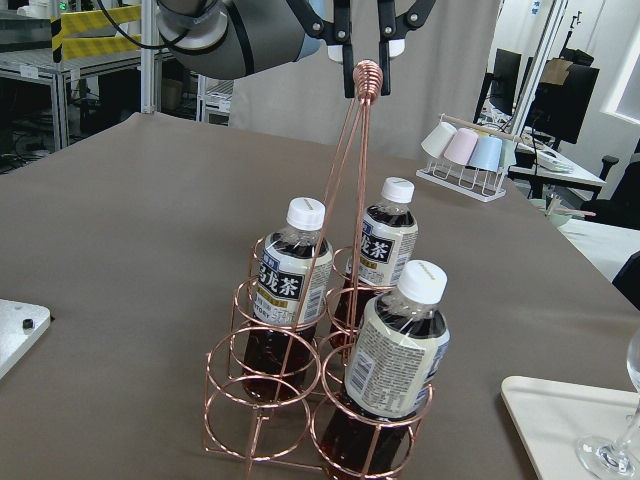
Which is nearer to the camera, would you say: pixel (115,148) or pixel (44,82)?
pixel (115,148)
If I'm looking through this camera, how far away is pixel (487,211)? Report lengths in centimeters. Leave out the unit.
117.4
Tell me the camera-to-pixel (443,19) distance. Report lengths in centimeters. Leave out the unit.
187.9
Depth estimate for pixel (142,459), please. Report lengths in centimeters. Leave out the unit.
40.6
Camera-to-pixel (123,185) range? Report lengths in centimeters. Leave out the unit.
93.9
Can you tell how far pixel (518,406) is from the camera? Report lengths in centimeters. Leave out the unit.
54.4
